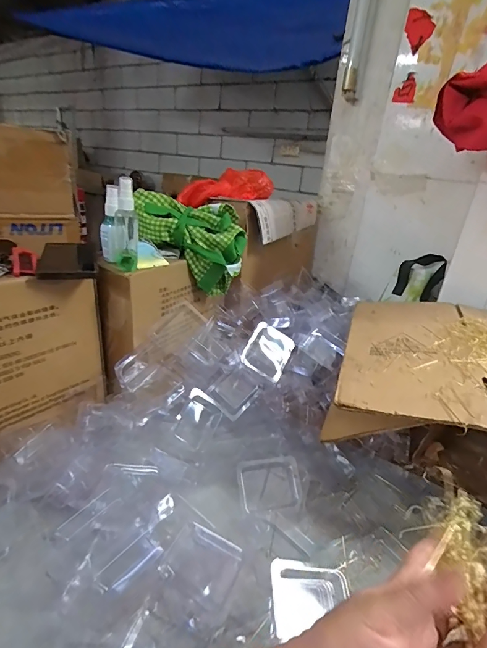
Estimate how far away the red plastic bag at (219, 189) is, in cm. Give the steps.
Opposite edges: (177, 196), (273, 185)
Physical size ~ 21.4 cm
Size in the image = sqrt((273 - 177)**2 + (196 - 185)**2) = 97 px
Focal length ~ 350 px
Distance from the camera = focal length * physical size / size in the image = 350 * 21.4 / 97 = 77.2 cm
